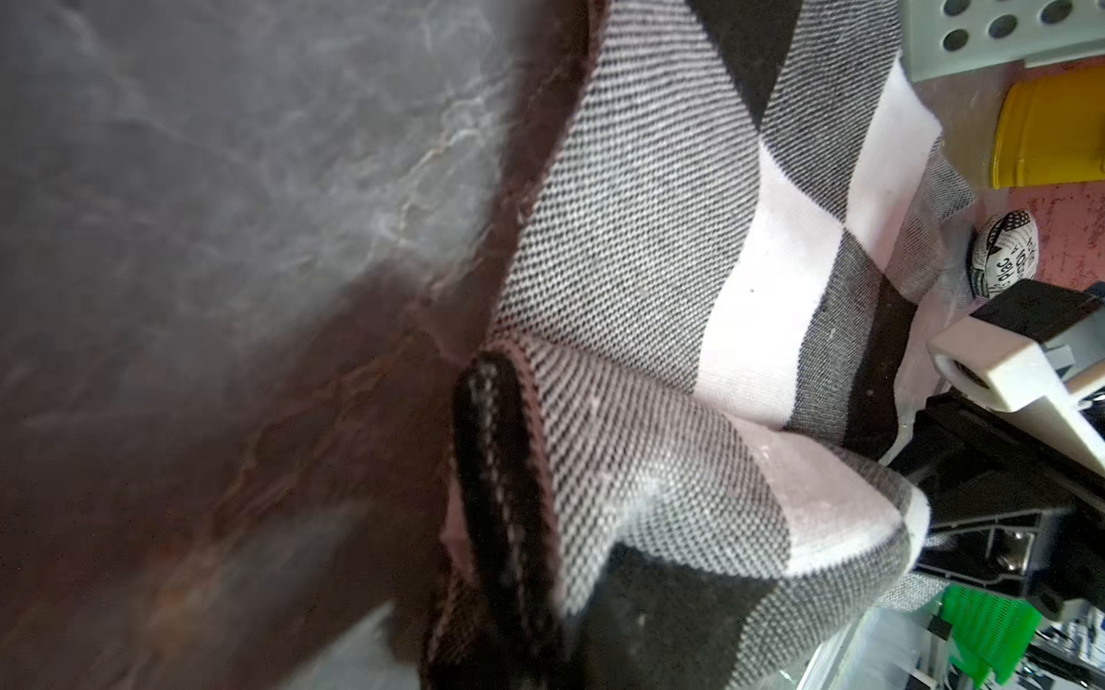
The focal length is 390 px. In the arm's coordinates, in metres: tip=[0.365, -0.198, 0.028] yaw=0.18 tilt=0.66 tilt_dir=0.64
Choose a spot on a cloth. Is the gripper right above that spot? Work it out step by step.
Cloth: pixel (650, 267)
Spot straight below the gripper: (515, 524)
Gap right in the image ≈ 0.032 m
Gap up in the image ≈ 0.066 m
Image right, in the arm's axes = (cos(yaw), sin(yaw)) = (cos(0.18), sin(0.18)) = (0.984, 0.179)
Image up, in the arm's axes = (-sin(yaw), cos(yaw)) = (-0.179, 0.984)
Move = gap right × image right + gap up × image up = 0.032 × (0.984, 0.179) + 0.066 × (-0.179, 0.984) = (0.020, 0.071) m
Goal = tip + move = (0.365, -0.198) + (0.020, 0.071) = (0.385, -0.127) m
Length of the move = √(0.020² + 0.071²) = 0.074 m
Lined up (within 0.02 m)? 0.074 ≥ 0.02, so no
